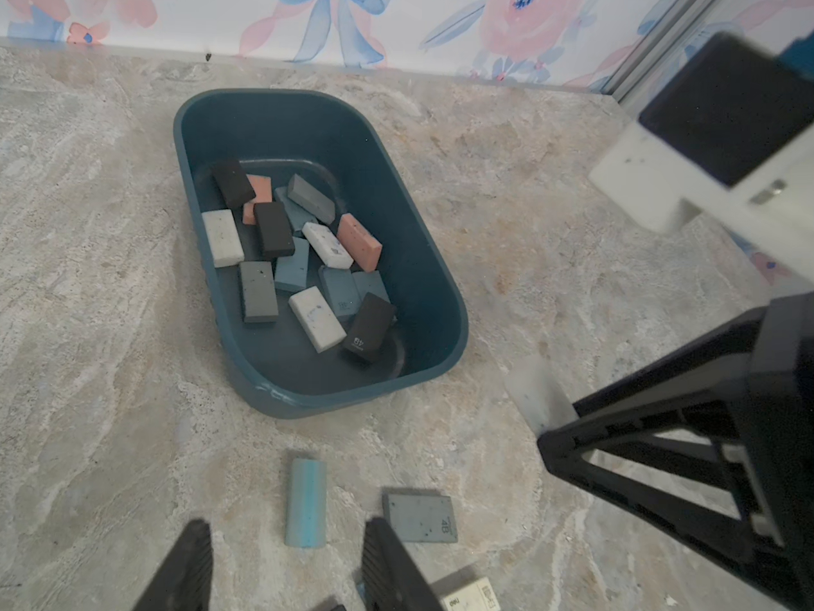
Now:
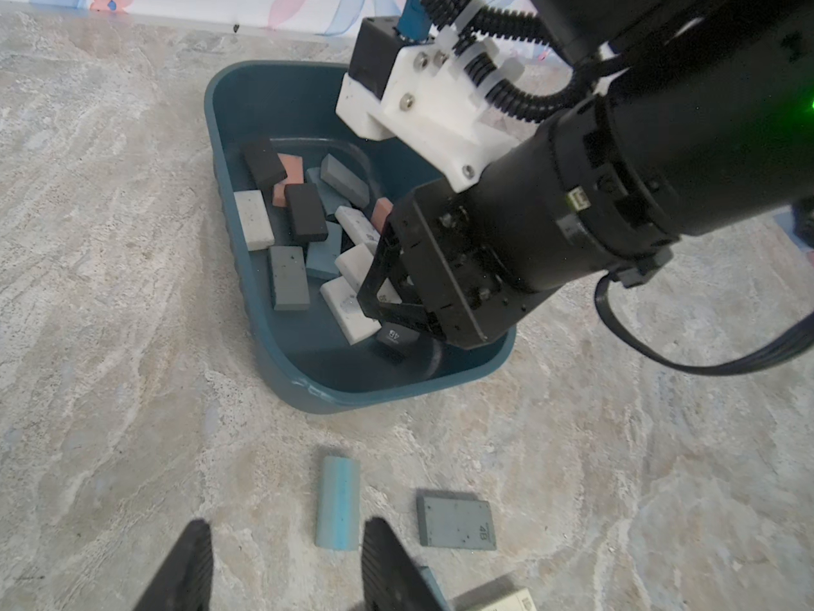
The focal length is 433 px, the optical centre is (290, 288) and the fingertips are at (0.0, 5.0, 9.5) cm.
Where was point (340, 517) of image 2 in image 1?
[308, 516]
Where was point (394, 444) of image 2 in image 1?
[361, 446]
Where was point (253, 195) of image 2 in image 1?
[223, 214]
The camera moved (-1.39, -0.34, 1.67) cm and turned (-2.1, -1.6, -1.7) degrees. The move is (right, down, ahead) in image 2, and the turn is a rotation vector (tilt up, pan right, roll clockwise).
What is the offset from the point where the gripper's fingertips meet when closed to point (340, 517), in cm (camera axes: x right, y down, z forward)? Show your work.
Same point in image 1: (308, 516)
Lens distortion: small
With the camera's turn undone = (308, 516) rotated by (2.1, 1.6, 1.7) degrees = (313, 497)
Parallax in x = 313 − 340 = -27 px
Pixels from centre = 313 − 290 = 23 px
Depth = (focal length × move right − pixels from centre × move ahead) ÷ parallax = (433 × (-1.39) − 23 × 1.67) ÷ (-27) = (-601.87 − 38.41) ÷ (-27) = -640.28 ÷ (-27) = 23.7 cm
Right of the camera ≈ 2.8 cm
Down from the camera ≈ 11.7 cm
Offset = (right, down, depth) − fingertips = (2.8, 11.7, 23.7) − (0.0, 5.0, 9.5) = (2.8, 6.7, 14.2) cm
Between the fingers? no
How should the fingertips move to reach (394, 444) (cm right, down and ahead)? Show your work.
Same point in image 1: (361, 446)
Lens distortion: small
With the camera's turn undone = (361, 446) rotated by (2.1, 1.6, 1.7) degrees = (368, 431)
Parallax in x = 368 − 394 = -26 px
Pixels from centre = 368 − 290 = 78 px
Depth = (focal length × move right − pixels from centre × move ahead) ÷ parallax = (433 × (-1.39) − 78 × 1.67) ÷ (-26) = (-601.87 − 130.26) ÷ (-26) = -732.13 ÷ (-26) = 28.2 cm
Right of the camera ≈ 6.8 cm
Down from the camera ≈ 9.5 cm
Offset = (right, down, depth) − fingertips = (6.8, 9.5, 28.2) − (0.0, 5.0, 9.5) = (6.8, 4.5, 18.7) cm
Between the fingers? no
